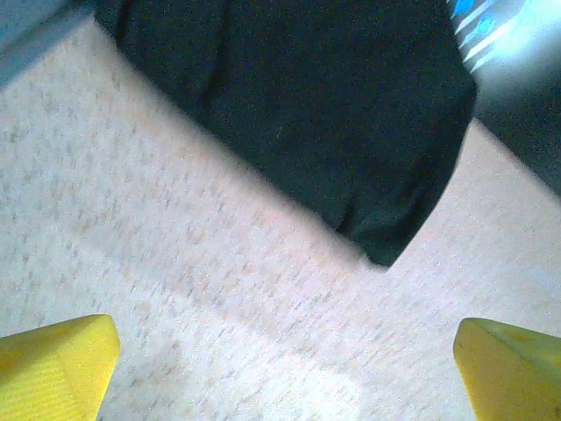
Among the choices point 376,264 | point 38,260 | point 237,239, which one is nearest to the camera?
point 38,260

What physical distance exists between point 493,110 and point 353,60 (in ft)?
1.14

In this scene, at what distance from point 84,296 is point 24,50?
0.494ft

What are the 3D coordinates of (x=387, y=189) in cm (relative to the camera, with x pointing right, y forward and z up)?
(7.7, 24.6, 1.5)

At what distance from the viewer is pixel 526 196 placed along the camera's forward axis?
0.50 m

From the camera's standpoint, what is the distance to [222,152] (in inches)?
9.71

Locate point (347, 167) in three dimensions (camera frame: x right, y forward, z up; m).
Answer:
(0.046, 0.234, 0.029)

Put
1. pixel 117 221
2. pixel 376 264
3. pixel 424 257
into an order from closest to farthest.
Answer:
pixel 117 221 → pixel 376 264 → pixel 424 257

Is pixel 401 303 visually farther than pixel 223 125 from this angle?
Yes

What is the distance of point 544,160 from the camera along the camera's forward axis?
507mm

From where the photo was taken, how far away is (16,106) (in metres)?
0.19

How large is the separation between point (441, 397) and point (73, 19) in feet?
1.28

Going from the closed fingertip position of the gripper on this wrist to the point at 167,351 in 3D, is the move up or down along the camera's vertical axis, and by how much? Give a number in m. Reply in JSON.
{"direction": "down", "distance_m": 0.043}

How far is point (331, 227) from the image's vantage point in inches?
10.55

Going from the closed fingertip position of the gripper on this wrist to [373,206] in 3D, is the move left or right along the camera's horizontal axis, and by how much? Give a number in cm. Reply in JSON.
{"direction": "right", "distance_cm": 6.5}

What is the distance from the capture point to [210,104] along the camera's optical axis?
21.0cm

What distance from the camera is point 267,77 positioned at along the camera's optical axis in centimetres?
21.0

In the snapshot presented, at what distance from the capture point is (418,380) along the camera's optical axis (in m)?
0.27

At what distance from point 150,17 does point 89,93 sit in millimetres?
59

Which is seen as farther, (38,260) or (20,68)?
(20,68)

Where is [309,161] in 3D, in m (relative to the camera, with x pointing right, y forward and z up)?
(0.020, 0.227, 0.032)

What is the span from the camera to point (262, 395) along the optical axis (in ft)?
0.67

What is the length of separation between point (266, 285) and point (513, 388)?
0.554ft

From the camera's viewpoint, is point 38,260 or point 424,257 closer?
point 38,260

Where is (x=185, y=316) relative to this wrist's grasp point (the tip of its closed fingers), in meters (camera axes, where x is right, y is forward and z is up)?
(-0.056, 0.102, -0.027)

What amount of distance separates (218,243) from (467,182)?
342mm

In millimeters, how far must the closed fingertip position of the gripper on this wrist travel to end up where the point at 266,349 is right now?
132
